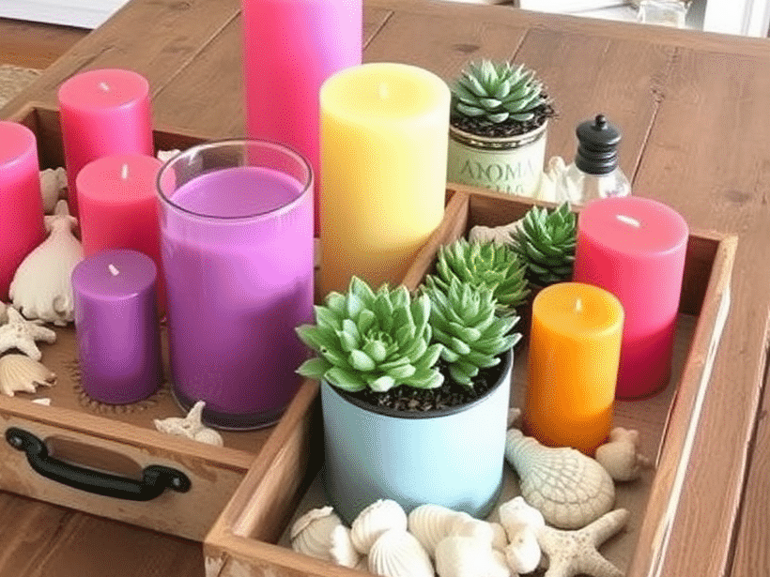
Teleop here, how wide is the purple pillar candle near <237, 277> so I can set the jaws?
A: 14.9 centimeters
B: 8.6 centimeters
=> B
the yellow pillar candle near <380, 169> how wide
A: 10.7 centimeters
B: 7.5 centimeters
C: 5.3 centimeters
D: 15.3 centimeters
=> B
Report the longest visible dimension of the purple pillar candle near <237, 277>.
A: 16.7 centimeters
B: 31.7 centimeters
C: 8.8 centimeters
=> A
Distance of the blue ceramic planter from the lens?
A: 108.2 centimeters
B: 229.1 centimeters
C: 51.1 centimeters
=> A
